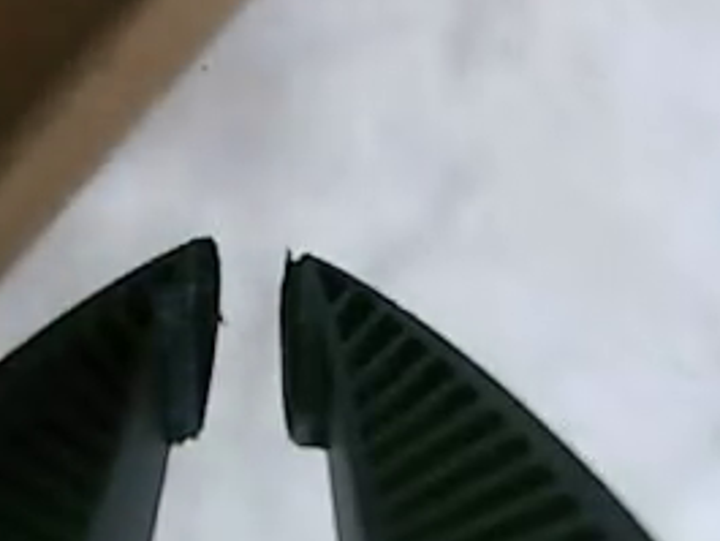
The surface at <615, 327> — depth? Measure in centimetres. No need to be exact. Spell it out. Sixteen centimetres
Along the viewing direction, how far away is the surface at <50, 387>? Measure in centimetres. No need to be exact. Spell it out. Eleven centimetres
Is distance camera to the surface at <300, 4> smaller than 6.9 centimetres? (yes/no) No
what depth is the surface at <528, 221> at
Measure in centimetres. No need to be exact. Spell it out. Sixteen centimetres
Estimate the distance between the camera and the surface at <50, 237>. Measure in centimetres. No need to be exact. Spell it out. Sixteen centimetres
